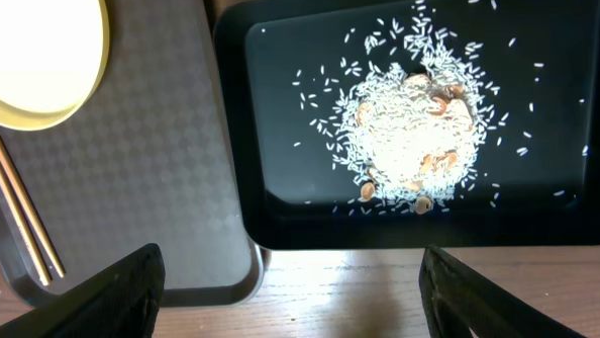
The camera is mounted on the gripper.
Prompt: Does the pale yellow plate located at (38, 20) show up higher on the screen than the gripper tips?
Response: Yes.

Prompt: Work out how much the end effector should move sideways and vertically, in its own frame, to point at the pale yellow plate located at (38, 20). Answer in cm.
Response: Move the gripper 22.5 cm left and 5.9 cm up.

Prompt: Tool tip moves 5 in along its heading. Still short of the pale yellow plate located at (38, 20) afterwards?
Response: Yes

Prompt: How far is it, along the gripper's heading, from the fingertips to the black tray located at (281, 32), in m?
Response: 0.201 m or so.

